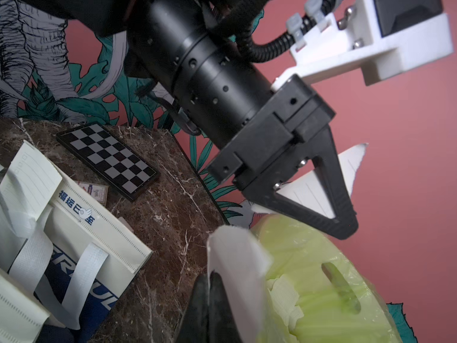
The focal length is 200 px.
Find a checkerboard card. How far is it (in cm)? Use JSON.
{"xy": [115, 162], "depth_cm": 61.1}
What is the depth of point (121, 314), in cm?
40.0
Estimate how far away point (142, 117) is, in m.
0.87
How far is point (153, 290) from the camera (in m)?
0.46
